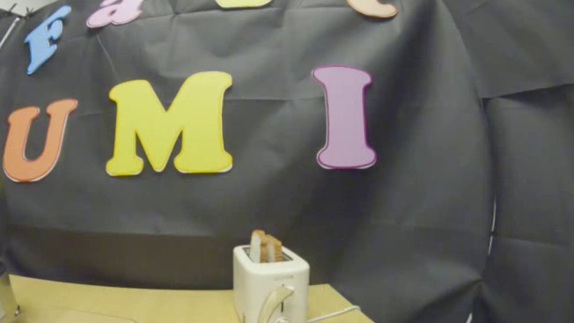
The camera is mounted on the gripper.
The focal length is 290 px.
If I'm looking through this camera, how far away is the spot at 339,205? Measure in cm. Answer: 73.9 cm
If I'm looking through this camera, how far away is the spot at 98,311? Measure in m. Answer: 0.462 m
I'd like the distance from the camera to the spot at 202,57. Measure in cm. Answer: 76.5 cm
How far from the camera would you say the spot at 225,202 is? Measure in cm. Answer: 70.1 cm
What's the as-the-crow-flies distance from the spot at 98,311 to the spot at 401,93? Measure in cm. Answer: 100.5 cm
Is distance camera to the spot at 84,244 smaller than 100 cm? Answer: yes
